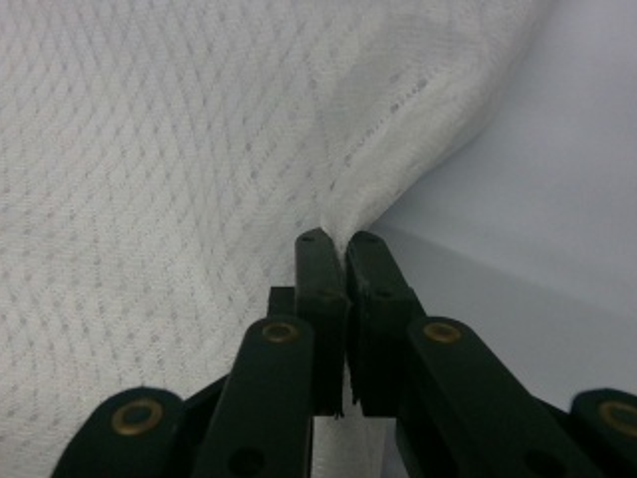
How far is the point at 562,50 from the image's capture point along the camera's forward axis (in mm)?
150

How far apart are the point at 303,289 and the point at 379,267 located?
18 millimetres

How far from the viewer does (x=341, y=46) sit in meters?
0.136

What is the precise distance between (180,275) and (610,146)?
0.509 ft

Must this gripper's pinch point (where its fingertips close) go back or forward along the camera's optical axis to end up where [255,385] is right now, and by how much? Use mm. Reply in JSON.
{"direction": "back", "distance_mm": 52}

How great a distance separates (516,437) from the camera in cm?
5.3

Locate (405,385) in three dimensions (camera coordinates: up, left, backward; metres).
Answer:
(-0.026, -0.016, -0.079)

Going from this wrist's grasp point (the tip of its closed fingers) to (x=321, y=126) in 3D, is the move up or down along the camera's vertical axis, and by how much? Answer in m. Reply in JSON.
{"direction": "up", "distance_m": 0.044}

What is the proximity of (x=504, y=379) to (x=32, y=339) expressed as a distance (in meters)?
0.164

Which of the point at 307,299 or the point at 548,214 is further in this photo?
the point at 548,214

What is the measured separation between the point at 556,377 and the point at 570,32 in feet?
0.380

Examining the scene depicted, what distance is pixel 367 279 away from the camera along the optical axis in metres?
0.085

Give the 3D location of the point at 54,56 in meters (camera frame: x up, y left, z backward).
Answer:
(0.070, 0.102, -0.161)

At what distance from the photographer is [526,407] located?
5.8cm

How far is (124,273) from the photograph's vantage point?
0.517 ft

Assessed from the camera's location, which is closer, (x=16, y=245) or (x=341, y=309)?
(x=341, y=309)

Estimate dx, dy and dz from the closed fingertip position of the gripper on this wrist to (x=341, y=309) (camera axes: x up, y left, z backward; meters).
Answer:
(-0.005, 0.000, 0.031)

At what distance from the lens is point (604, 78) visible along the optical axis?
5.87 inches

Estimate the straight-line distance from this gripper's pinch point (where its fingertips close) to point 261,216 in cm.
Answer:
4.1

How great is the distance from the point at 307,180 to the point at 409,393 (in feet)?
0.262

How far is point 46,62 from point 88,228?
6.6 cm

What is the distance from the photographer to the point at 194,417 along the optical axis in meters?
0.064

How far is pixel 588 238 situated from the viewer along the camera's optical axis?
149 mm

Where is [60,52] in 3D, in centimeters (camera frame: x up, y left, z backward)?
(7.2, 9.9, -16.1)

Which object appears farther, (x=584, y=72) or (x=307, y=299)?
(x=584, y=72)
